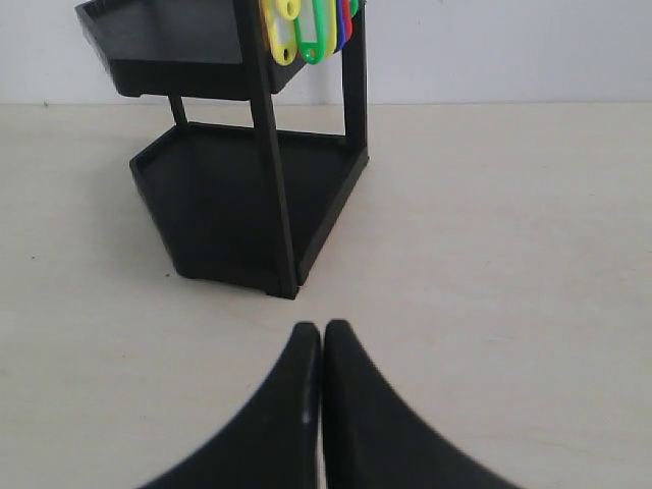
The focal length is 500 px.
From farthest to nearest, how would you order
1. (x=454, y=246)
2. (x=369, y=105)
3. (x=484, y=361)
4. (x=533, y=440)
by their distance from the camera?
(x=369, y=105)
(x=454, y=246)
(x=484, y=361)
(x=533, y=440)

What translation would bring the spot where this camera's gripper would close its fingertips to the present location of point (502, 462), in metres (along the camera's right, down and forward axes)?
(0.096, 0.097, 0.152)

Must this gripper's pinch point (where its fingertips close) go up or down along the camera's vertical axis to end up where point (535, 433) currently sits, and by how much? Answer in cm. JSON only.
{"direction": "down", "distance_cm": 8.6}

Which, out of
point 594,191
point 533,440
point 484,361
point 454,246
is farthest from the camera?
point 594,191

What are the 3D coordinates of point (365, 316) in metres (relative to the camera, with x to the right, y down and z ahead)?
(0.030, 0.068, 0.366)

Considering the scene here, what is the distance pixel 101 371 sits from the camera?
344 millimetres

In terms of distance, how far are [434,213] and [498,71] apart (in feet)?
0.865

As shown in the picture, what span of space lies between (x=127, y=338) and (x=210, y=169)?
8.59 inches

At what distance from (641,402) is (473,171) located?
27.5 cm

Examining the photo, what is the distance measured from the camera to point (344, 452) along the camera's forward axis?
71 mm

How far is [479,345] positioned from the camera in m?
0.336

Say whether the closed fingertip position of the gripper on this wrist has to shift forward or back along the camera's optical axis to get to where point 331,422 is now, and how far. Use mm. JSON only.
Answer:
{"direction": "back", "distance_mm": 27}

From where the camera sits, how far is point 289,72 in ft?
1.006

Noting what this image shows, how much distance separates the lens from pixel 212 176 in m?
0.518

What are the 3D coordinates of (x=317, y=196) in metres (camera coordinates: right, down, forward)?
(-0.007, -0.025, 0.471)

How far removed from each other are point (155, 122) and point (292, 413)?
67.2 cm

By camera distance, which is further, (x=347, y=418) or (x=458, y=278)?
(x=458, y=278)

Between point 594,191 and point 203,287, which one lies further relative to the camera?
point 594,191

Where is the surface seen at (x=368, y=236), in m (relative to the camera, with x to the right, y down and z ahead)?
(0.038, 0.012, 0.441)

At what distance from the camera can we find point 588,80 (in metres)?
0.609

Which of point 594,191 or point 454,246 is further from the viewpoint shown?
point 594,191

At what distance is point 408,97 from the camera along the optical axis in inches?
26.13

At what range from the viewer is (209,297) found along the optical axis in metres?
0.395

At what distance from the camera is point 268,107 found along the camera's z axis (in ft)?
0.957

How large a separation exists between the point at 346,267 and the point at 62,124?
20.23 inches

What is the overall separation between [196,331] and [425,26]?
1.474ft

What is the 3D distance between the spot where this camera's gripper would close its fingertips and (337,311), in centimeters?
25.4
